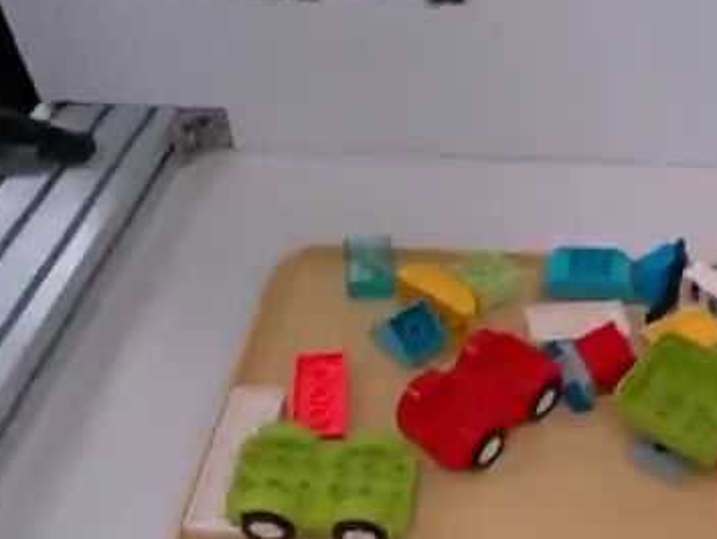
Query: Please tell me the depth of the spot at pixel (675, 116) as seen from the camera.
Result: 620 millimetres.
Query: Need depth of the spot at pixel (470, 73) from the camera.
Result: 635 millimetres.
Query: What distance is the spot at pixel (397, 274) from the camera at?
Result: 528 millimetres.
Query: Please tell me whether the spot at pixel (331, 475) or the spot at pixel (94, 363) is farther from the camera.
Result: The spot at pixel (94, 363).
Query: What is the distance between the camera and the spot at pixel (509, 432)?
Result: 456 millimetres.
Query: Find the depth of the spot at pixel (367, 392).
Result: 493 millimetres.
